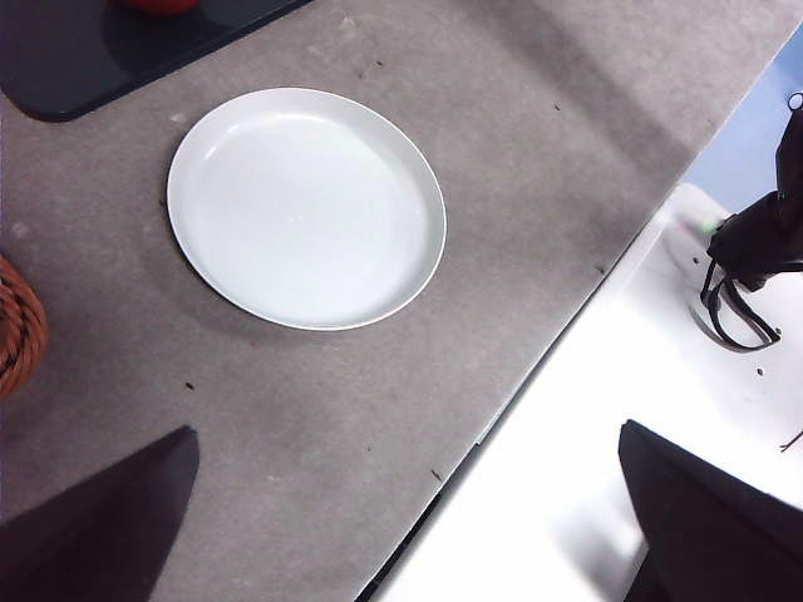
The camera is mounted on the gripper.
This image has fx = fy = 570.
Does the end effector need a leftward or rightward shift to align with the tray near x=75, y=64? Answer in JSON. -> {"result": "left"}
Does the end effector need a leftward or rightward shift to align with the plate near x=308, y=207? Answer in JSON. -> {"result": "left"}
